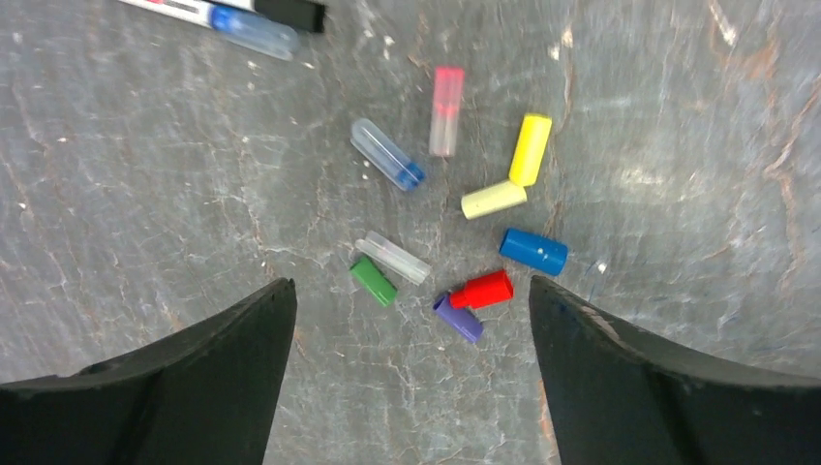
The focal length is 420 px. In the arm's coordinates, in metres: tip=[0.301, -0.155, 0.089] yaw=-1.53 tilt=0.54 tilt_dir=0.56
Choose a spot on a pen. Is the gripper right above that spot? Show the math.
Pen: at (249, 31)
Spot straight below the gripper: (456, 209)
Offset right in the image ≈ -0.102 m
Offset up in the image ≈ 0.085 m
Image right, in the arm's axes = (cos(yaw), sin(yaw)) = (cos(-1.53), sin(-1.53)) = (0.041, -0.999)
Image up, in the arm's axes = (-sin(yaw), cos(yaw)) = (0.999, 0.041)
Move = offset right × image right + offset up × image up = -0.102 × (0.041, -0.999) + 0.085 × (0.999, 0.041) = (0.081, 0.105) m
New position = tip + move = (0.301, -0.155) + (0.081, 0.105) = (0.382, -0.050) m
Length of the move = √(0.081² + 0.105²) = 0.133 m
Lined up (within 0.02 m)? 0.133 ≥ 0.02, so no
